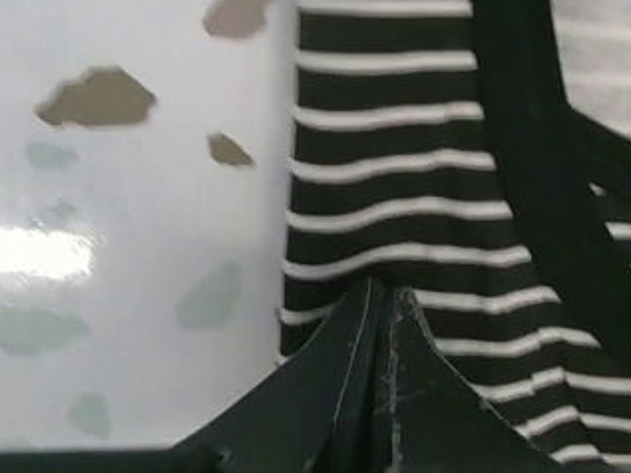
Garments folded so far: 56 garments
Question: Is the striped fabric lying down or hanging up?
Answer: Lying down.

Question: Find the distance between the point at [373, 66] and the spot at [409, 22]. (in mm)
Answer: 10

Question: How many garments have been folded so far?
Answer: 56 garments

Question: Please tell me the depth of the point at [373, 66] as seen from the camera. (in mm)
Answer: 137

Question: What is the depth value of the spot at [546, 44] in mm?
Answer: 137

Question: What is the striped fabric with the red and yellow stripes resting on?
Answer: The stripes are black and white; it rests on a pale speckled surface.

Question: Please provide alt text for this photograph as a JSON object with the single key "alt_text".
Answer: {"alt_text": "A dark gripper over striped fabric lying on a glossy pale surface with brown and green patches."}

